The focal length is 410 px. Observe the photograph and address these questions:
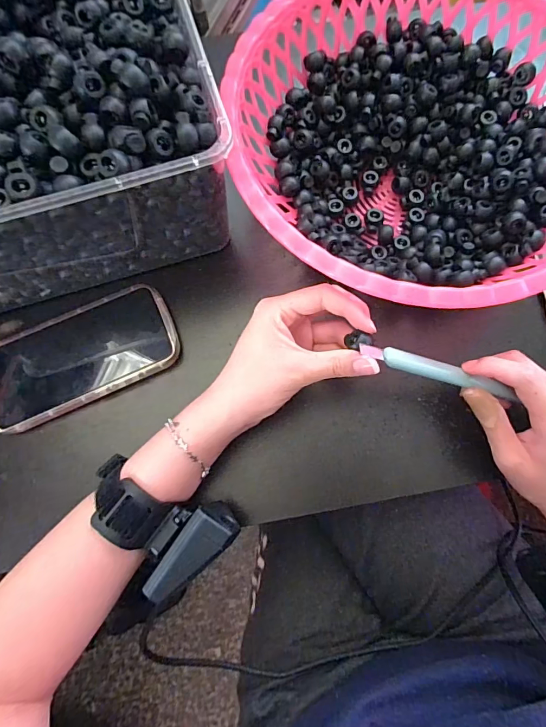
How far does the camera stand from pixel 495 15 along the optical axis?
323 mm

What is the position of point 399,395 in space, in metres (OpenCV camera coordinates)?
(0.108, 0.026, 0.340)

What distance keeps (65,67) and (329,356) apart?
0.236m

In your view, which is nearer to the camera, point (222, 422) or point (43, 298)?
point (222, 422)

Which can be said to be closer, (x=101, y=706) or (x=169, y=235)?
(x=169, y=235)

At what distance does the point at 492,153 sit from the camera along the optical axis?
32.3 centimetres

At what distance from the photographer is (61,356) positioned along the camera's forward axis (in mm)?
512

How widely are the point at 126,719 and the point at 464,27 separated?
137.3cm

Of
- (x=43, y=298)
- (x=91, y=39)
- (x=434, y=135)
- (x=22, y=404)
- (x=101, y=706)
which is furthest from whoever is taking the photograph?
(x=101, y=706)

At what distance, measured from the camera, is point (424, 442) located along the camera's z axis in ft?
1.102

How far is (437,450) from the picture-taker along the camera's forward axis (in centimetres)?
33.4

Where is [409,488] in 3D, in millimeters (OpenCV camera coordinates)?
(112, 100, 333)

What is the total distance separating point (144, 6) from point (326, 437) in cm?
34.0

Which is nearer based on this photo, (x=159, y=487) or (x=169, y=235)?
(x=159, y=487)

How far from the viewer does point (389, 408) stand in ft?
1.119

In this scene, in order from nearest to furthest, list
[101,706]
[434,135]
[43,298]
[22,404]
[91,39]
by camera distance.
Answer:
[91,39] < [434,135] < [43,298] < [22,404] < [101,706]

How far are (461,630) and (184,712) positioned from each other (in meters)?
0.894

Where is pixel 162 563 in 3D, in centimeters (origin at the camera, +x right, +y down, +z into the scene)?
(-7.2, 13.4, 29.7)

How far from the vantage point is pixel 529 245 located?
296 mm

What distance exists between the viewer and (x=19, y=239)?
10.95 inches

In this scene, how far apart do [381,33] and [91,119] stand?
281 mm

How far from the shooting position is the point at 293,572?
0.466m

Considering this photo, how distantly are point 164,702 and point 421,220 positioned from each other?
3.852 ft
